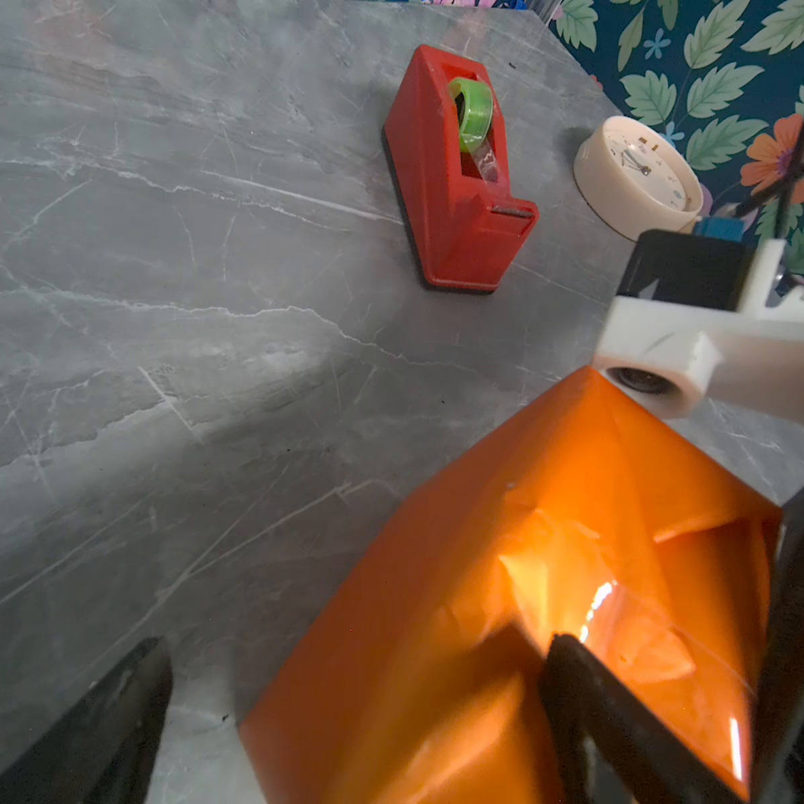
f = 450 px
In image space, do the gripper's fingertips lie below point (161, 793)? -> no
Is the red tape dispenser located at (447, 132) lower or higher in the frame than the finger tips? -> higher
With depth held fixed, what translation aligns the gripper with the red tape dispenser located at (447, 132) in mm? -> 60 millimeters right / 106 millimeters up
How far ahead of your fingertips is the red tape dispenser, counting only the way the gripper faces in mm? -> ~275 millimeters
